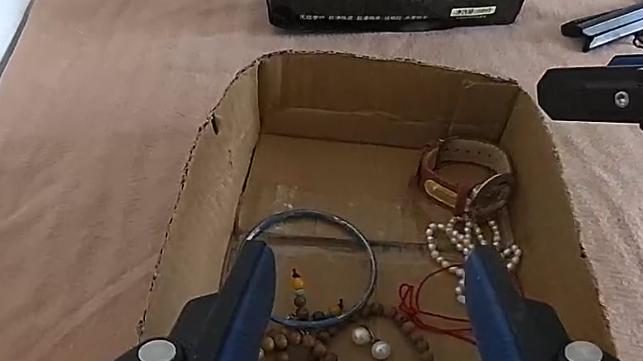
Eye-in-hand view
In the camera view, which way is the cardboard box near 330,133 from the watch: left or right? left
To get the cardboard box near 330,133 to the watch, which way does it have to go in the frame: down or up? down
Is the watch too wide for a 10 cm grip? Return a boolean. false
